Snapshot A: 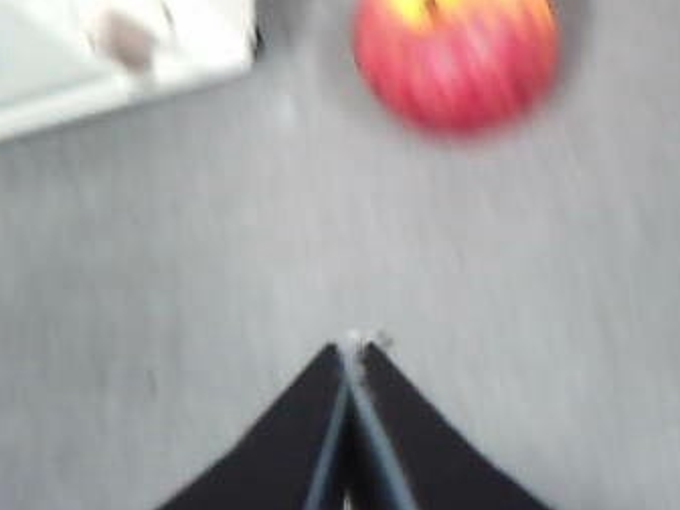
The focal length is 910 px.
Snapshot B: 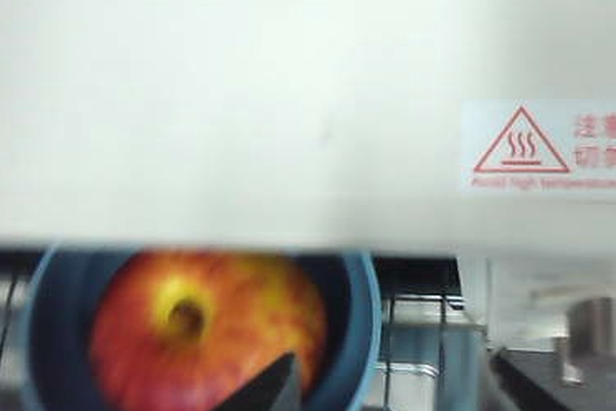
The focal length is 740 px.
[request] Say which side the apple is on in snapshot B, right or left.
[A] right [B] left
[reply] [B]
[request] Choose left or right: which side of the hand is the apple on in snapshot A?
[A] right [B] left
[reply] [A]
